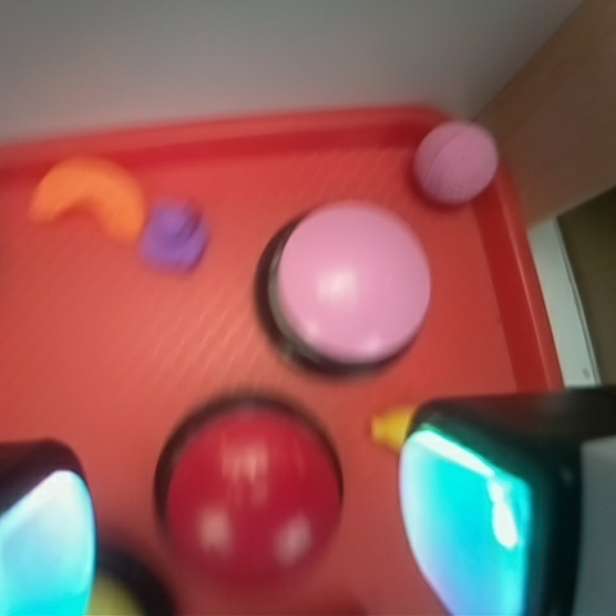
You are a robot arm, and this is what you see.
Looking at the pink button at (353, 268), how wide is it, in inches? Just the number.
3
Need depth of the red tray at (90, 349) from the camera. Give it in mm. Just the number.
208
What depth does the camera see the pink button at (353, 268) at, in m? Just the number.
0.19
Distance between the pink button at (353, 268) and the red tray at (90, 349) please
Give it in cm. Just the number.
13
